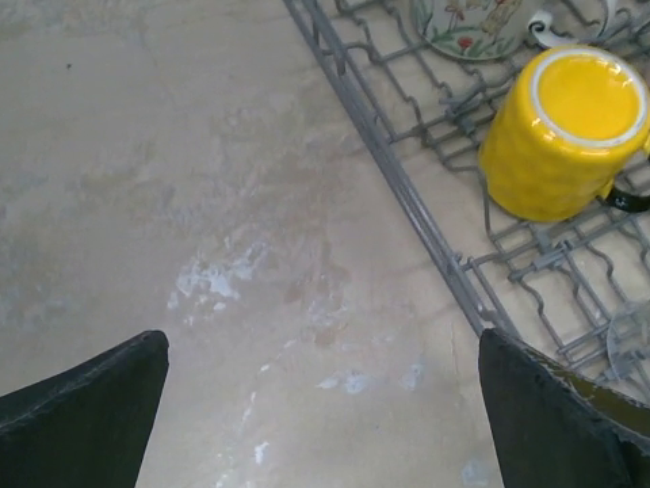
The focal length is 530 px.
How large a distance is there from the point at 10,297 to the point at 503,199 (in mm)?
349

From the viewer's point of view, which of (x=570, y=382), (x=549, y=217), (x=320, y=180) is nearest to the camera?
(x=570, y=382)

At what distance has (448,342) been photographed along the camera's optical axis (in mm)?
349

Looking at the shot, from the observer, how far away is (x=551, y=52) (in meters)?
0.31

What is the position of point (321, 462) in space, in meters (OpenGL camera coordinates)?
(-0.002, -0.137, -0.326)

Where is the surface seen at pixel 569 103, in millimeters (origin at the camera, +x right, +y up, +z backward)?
(143, 82, -301)

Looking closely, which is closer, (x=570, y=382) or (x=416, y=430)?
(x=570, y=382)

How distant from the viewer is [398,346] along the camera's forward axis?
1.146 feet

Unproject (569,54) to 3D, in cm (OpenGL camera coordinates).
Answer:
(14.8, 11.5, -31.3)

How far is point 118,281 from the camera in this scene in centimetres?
37.2

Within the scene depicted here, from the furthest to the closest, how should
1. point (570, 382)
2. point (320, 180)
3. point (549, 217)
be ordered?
1. point (320, 180)
2. point (549, 217)
3. point (570, 382)

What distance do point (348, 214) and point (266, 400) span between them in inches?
5.54

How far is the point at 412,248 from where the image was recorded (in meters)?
0.37

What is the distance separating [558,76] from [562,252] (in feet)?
0.39

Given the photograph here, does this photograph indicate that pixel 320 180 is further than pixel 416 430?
Yes

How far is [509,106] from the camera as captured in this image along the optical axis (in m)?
0.32

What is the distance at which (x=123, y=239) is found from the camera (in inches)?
15.07

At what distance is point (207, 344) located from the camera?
35.4cm

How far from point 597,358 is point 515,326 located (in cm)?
5.7

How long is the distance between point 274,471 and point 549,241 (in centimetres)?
23.8

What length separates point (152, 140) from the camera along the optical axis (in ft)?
1.35

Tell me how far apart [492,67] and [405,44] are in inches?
2.88

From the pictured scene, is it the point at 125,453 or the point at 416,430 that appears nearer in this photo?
the point at 125,453
